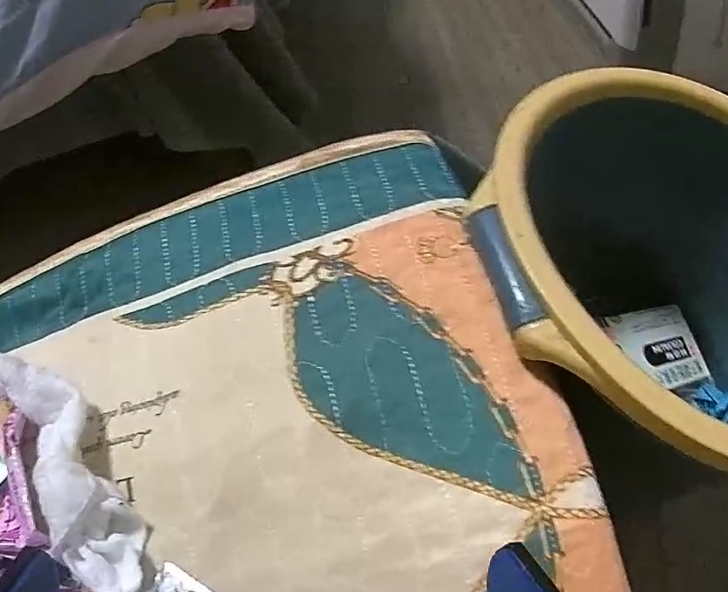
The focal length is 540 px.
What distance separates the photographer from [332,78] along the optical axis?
778 mm

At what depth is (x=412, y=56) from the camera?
2.591ft

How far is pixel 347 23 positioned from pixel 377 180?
71.4 cm

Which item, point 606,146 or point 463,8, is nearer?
point 606,146

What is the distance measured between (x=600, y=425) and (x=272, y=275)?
183 millimetres

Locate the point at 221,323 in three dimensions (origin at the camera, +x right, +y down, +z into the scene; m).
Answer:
(-0.073, 0.014, 0.270)

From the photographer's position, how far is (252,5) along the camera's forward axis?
366 mm

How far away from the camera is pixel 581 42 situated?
79.1 centimetres

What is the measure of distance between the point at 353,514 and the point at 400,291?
109mm

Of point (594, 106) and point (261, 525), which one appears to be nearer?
point (261, 525)

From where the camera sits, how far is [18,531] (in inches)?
7.92

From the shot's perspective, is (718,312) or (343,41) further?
(343,41)

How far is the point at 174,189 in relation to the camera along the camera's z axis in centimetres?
68.2

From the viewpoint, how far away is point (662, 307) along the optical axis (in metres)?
0.423

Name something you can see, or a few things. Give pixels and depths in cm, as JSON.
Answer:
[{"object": "yellow-rimmed blue bin", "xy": [524, 125], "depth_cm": 27.8}, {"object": "patterned mat", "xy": [323, 533], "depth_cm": 20.6}]

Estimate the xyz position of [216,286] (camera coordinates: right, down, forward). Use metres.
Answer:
(-0.079, -0.006, 0.282)

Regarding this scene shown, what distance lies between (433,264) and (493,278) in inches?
1.38

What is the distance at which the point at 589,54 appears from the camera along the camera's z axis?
2.517ft
